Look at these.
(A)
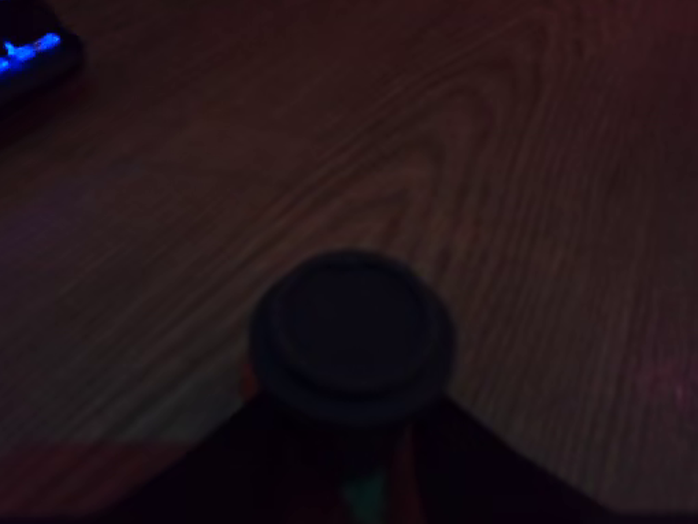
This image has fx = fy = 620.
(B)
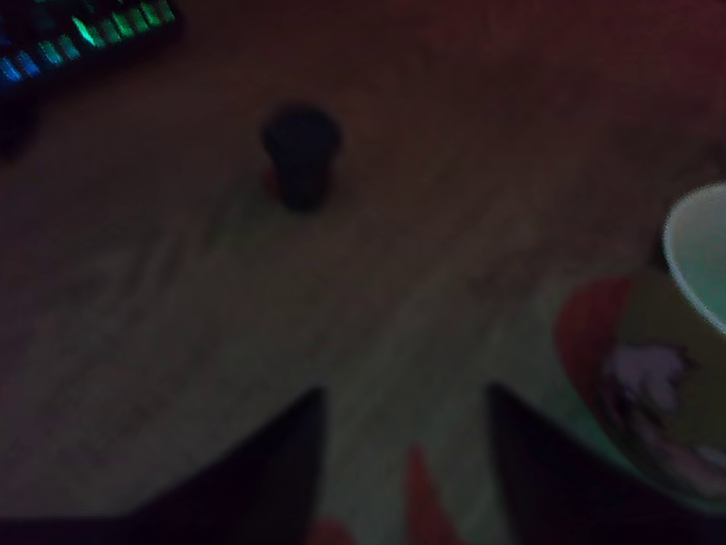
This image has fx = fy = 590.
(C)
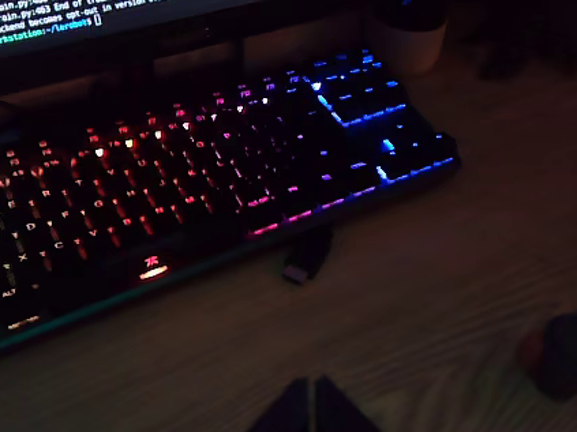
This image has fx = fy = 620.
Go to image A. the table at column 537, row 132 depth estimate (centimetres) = 21.5
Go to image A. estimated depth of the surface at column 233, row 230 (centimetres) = 17.0
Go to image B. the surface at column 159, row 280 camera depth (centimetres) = 27.7
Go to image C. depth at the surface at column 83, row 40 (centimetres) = 33.2
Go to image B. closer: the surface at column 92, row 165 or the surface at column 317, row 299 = surface at column 317, row 299
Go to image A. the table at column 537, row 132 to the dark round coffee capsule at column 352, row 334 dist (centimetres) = 14.0
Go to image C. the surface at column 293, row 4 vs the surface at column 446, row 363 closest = surface at column 446, row 363
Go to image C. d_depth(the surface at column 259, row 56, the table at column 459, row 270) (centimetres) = 14.6
